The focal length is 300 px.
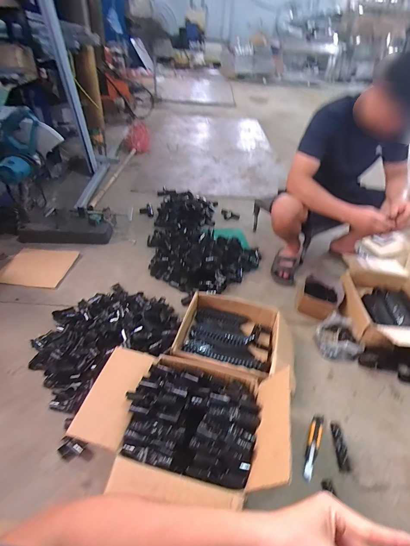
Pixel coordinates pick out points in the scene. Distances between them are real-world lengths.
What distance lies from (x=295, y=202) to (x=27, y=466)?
1.175 meters

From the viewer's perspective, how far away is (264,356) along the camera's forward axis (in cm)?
100.8

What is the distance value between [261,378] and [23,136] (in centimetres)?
139.3

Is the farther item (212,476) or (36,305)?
(36,305)

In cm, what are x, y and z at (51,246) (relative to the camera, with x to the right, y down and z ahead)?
(-74.1, -12.6, 142.5)

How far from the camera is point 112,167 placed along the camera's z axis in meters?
2.210

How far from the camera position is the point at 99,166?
213.1 cm

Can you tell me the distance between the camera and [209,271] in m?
1.323

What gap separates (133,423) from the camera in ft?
2.350

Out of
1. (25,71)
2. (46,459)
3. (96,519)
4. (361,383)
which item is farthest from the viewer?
(25,71)

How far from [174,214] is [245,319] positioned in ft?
2.820

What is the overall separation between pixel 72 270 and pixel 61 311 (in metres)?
0.278

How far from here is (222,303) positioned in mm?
1103

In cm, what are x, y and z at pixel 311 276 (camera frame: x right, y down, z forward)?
(49.8, 1.7, 138.1)

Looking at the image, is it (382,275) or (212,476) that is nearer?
(212,476)

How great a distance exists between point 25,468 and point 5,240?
1122 mm

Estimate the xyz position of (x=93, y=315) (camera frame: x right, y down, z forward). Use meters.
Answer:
(-0.409, 0.157, 1.079)

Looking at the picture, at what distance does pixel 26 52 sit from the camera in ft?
5.755

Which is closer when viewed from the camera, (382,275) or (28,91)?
(382,275)

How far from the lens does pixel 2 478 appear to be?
74.5 centimetres

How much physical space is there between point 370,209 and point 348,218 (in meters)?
0.079

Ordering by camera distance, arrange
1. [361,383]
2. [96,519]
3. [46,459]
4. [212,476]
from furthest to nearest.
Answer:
[361,383], [46,459], [212,476], [96,519]

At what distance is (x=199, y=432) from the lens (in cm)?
71.4
